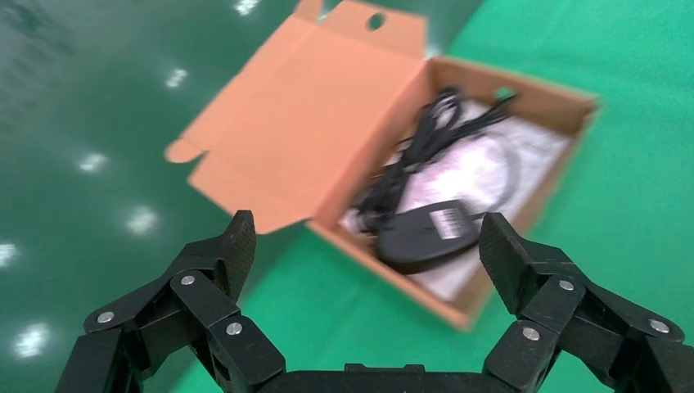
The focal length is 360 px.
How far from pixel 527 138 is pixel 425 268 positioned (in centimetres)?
16.8

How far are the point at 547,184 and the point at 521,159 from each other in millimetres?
37

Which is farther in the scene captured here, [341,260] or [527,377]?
[341,260]

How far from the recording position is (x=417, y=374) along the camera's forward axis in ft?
0.237

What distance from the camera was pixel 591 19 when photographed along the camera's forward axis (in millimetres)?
391

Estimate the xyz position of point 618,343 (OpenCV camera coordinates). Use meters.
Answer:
(0.071, 0.038, 0.093)

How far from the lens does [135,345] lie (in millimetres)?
93

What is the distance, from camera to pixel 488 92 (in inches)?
14.77

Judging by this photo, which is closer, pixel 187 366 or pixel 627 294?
pixel 627 294

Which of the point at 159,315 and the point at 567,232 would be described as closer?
the point at 159,315

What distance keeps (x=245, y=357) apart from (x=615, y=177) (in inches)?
14.30

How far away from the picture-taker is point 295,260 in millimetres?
394

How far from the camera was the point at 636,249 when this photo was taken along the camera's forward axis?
0.961 ft

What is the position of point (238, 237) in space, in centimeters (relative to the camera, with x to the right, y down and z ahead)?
(-4.1, 1.4, 13.3)

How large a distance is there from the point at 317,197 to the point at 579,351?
0.989 feet

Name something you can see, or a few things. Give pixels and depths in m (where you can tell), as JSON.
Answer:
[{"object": "box", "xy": [408, 282], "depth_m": 0.325}, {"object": "cable", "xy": [416, 155]}, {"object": "mouse", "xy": [425, 233], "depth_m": 0.342}]

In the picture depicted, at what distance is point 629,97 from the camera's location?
0.343 meters

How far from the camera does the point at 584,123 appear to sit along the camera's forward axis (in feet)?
1.070
